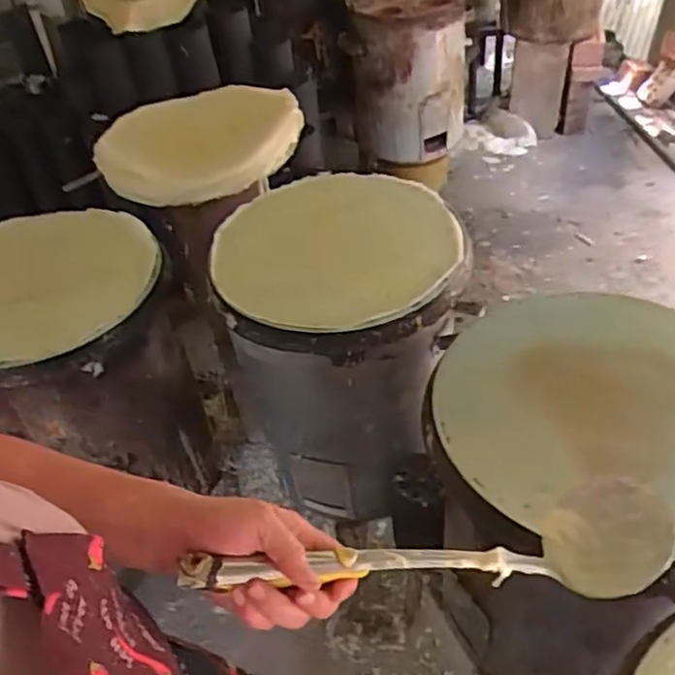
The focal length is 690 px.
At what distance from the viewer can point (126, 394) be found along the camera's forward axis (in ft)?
3.594

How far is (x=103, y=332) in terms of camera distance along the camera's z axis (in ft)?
3.291

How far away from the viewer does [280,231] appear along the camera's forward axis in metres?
1.225

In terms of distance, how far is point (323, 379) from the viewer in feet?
3.322

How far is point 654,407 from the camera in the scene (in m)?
0.795

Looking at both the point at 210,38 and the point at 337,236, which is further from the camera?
the point at 210,38

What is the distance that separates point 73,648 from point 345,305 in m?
0.888

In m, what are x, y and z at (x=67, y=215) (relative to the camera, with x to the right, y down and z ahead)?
(-0.474, -0.214, 1.213)

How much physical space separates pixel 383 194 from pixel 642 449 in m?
0.588

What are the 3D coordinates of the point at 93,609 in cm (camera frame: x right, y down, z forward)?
(-11.5, 12.8, 32.6)

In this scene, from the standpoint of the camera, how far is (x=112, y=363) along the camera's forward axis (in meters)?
1.072

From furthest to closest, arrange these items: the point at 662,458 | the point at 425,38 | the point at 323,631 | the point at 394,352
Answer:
the point at 425,38 → the point at 323,631 → the point at 394,352 → the point at 662,458

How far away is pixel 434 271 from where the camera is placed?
3.436 ft

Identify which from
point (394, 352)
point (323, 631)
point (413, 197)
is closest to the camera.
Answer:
point (394, 352)

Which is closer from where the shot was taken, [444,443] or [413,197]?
[444,443]

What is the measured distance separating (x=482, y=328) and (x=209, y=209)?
1.920 ft

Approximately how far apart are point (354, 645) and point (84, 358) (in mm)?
853

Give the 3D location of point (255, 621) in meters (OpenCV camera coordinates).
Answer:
(-0.051, 0.178, 0.433)

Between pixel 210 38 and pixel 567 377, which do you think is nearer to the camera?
pixel 567 377

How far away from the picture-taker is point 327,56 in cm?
244.8

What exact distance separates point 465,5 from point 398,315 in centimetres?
157.6

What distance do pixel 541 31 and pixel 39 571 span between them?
2666 millimetres

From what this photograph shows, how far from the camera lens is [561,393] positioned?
2.743ft
